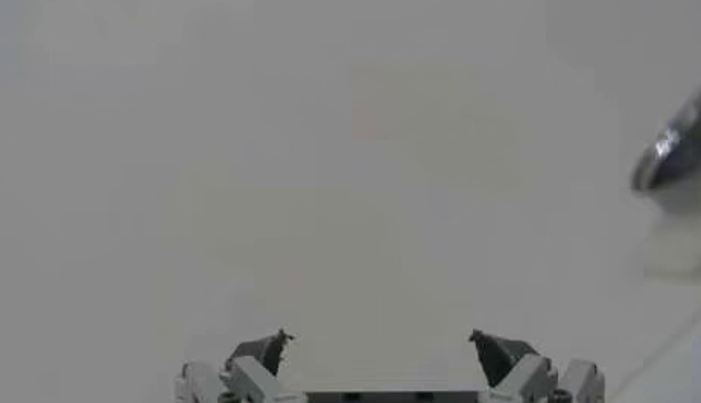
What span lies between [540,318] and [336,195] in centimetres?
23.3

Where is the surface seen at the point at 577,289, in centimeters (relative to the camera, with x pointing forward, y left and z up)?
(48.5, -22.3, -8.7)

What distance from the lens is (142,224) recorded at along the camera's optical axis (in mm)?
441

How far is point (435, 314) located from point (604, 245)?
0.18 m

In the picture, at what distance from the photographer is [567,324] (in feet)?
1.58

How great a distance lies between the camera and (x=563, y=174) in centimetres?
49.1

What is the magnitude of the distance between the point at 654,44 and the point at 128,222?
1.771ft

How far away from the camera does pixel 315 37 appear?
0.46 m

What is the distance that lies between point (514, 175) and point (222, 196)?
27.7 centimetres

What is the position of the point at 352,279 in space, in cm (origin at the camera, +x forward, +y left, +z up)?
(46.7, -0.1, -7.3)

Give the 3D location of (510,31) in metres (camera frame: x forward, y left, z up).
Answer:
(0.487, -0.153, 0.163)

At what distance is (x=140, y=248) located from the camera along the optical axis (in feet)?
1.45

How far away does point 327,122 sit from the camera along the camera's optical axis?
0.46 metres

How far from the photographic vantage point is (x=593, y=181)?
0.49m

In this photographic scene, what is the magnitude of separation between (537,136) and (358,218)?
0.635 ft

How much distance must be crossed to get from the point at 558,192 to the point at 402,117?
17.2cm

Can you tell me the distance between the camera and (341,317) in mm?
467

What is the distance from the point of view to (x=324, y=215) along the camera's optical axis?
1.519 feet
